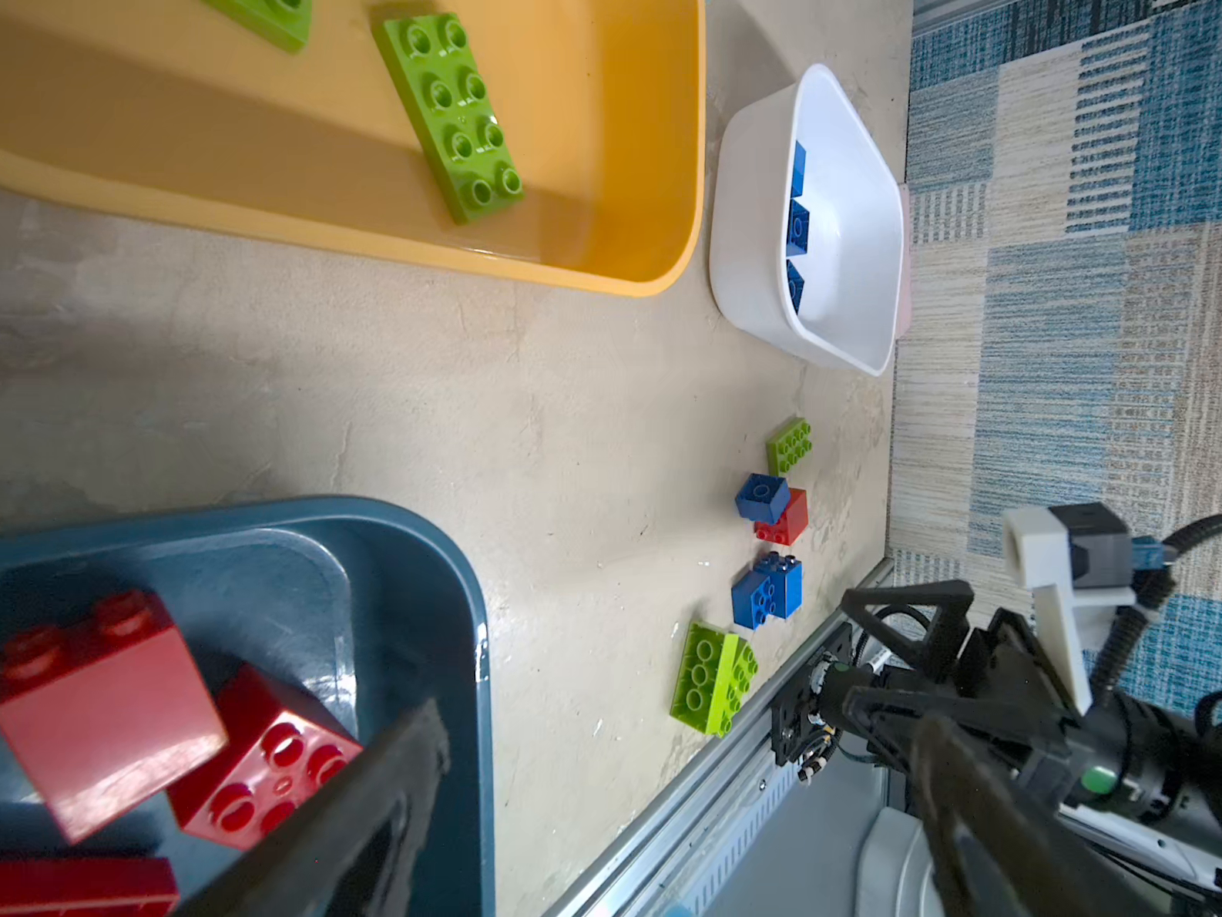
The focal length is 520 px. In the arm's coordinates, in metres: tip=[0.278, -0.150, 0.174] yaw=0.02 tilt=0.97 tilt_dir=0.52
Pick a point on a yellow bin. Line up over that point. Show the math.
Yellow bin: pixel (139, 110)
Spot straight below the gripper: (363, 583)
Gap right in the picture ≈ -0.049 m
Gap up in the picture ≈ 0.134 m
Picture right, in the arm's axes = (cos(yaw), sin(yaw)) = (cos(0.02), sin(0.02)) = (1.000, 0.020)
Picture up, in the arm's axes = (-sin(yaw), cos(yaw)) = (-0.020, 1.000)
Move = gap right × picture right + gap up × picture up = -0.049 × (1.000, 0.020) + 0.134 × (-0.020, 1.000) = (-0.052, 0.133) m
New position = tip + move = (0.278, -0.150) + (-0.052, 0.133) = (0.226, -0.017) m
Length of the move = √((-0.052)² + 0.133²) = 0.143 m
Lined up to begin with (within 0.02 m)? 0.143 ≥ 0.02, so no
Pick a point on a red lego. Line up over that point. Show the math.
Red lego: pixel (98, 701)
Spot straight below the gripper: (363, 583)
Gap right in the picture ≈ -0.064 m
Gap up in the picture ≈ -0.007 m
Picture right, in the arm's axes = (cos(yaw), sin(yaw)) = (cos(0.02), sin(0.02)) = (1.000, 0.020)
Picture up, in the arm's axes = (-sin(yaw), cos(yaw)) = (-0.020, 1.000)
Move = gap right × picture right + gap up × picture up = -0.064 × (1.000, 0.020) + (-0.007) × (-0.020, 1.000) = (-0.064, -0.008) m
New position = tip + move = (0.278, -0.150) + (-0.064, -0.008) = (0.214, -0.158) m
Length of the move = √((-0.064)² + (-0.008)²) = 0.064 m
Lined up to begin with (within 0.02 m)? 0.064 ≥ 0.02, so no
